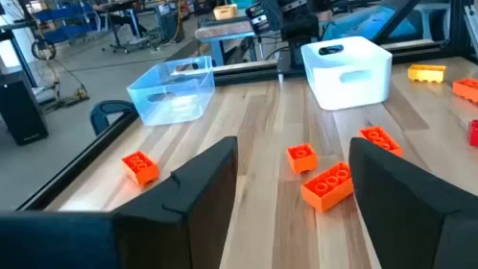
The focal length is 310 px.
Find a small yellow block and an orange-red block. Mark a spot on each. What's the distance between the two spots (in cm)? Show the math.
Small yellow block: pixel (420, 72), depth ~ 61.8 cm
Orange-red block: pixel (329, 187), depth ~ 34.1 cm
Difference in the image plane ~ 27.9 cm
Depth difference = 61.8 - 34.1 = 27.7 cm
Straight-line distance = sqrt(difference in the image plane**2 + depth difference**2) = sqrt(27.9**2 + 27.7**2) = 39.3 cm
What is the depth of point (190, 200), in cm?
6.3
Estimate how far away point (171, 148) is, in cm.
52.6
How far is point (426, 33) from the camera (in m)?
0.77
